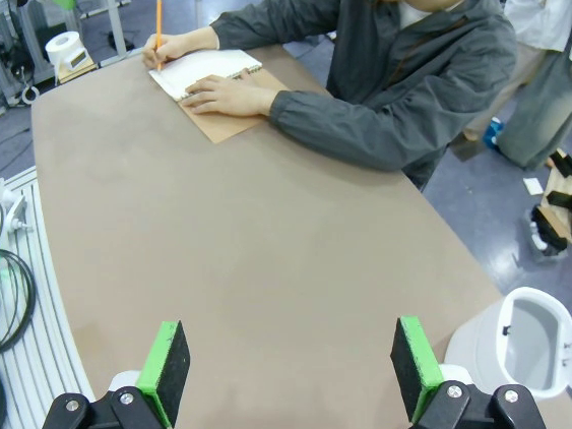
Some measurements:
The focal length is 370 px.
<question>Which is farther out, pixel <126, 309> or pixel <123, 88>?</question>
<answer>pixel <123, 88></answer>
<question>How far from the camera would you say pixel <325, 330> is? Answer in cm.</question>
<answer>47.2</answer>
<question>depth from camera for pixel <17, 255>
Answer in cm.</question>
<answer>61.5</answer>
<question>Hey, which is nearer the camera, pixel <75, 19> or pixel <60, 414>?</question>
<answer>pixel <60, 414></answer>
